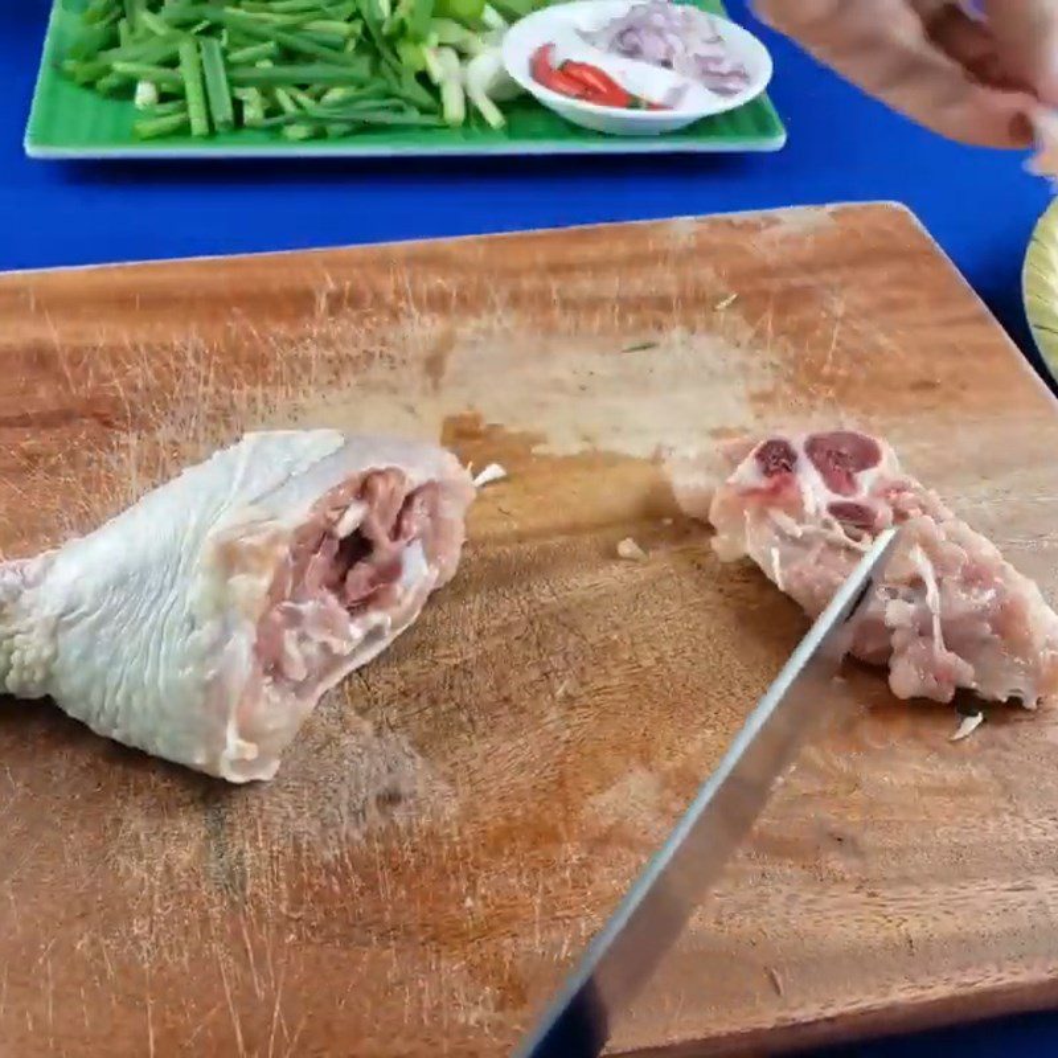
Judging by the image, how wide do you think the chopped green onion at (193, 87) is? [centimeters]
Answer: 0.7
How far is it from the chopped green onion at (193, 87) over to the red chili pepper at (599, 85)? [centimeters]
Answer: 15.3
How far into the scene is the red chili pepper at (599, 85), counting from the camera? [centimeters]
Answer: 80.8
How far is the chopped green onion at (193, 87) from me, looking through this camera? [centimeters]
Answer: 79.5
